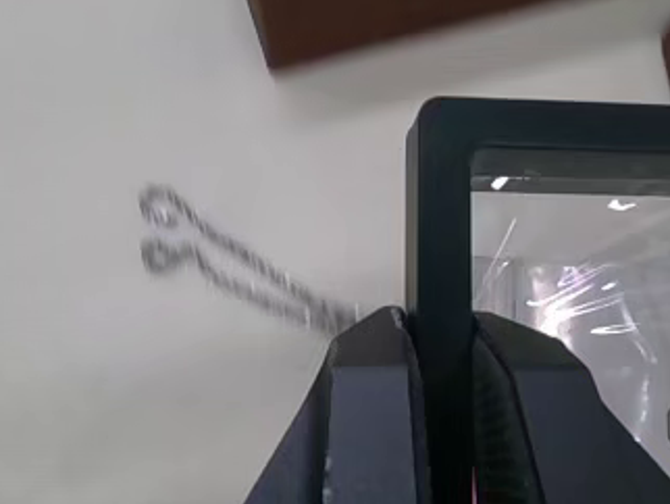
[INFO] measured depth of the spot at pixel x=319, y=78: 0.26m
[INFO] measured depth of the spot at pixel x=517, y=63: 0.26m
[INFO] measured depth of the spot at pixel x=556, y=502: 0.06m
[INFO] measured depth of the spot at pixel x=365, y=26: 0.24m
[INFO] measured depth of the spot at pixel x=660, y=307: 0.11m
